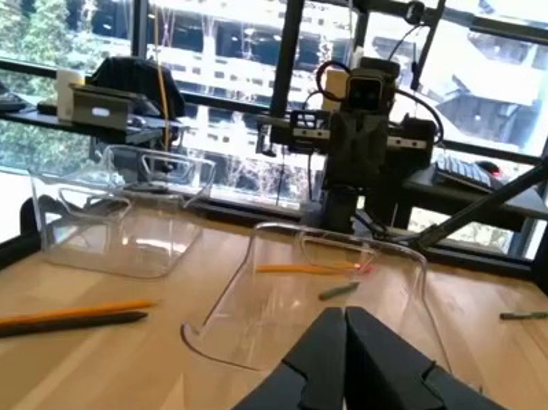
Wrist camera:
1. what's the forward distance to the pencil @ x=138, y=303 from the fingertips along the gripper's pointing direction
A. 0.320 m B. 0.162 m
A
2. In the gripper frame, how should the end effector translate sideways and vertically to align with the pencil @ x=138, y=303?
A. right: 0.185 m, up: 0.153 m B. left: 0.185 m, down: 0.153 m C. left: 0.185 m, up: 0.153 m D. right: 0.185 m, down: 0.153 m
B
